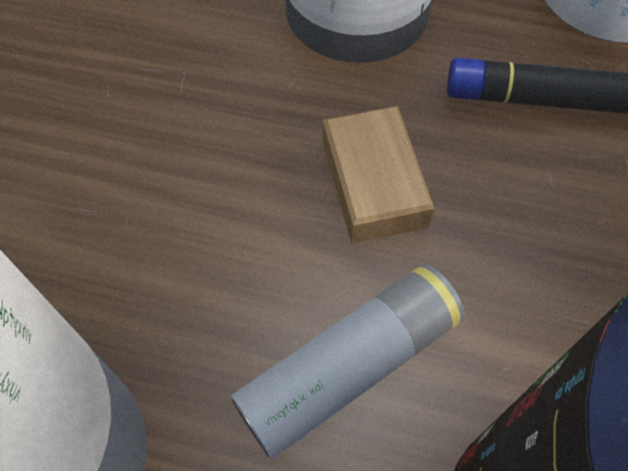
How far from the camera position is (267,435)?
0.183m

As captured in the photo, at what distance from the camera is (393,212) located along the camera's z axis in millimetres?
218

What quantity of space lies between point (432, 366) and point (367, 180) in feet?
0.205

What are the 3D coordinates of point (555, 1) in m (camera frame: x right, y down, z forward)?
(0.093, -0.090, 0.267)

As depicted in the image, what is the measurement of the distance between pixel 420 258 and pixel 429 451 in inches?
2.43

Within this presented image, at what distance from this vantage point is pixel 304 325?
0.218 m

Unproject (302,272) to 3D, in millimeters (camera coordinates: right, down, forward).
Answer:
(-4, 12, 226)

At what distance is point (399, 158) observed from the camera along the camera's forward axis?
0.746ft

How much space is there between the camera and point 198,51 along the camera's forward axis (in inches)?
10.60

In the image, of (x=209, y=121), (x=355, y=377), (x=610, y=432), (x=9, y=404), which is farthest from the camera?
(x=209, y=121)

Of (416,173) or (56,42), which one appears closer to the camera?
(416,173)

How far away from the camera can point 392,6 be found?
0.243m

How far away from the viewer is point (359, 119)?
23.5 centimetres

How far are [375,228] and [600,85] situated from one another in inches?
3.85

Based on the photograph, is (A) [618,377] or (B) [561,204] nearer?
(A) [618,377]

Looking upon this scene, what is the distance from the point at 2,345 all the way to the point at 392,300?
0.116m

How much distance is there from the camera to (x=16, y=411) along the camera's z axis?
11.5 centimetres

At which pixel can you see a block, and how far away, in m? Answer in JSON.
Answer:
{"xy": [376, 174], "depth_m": 0.225}
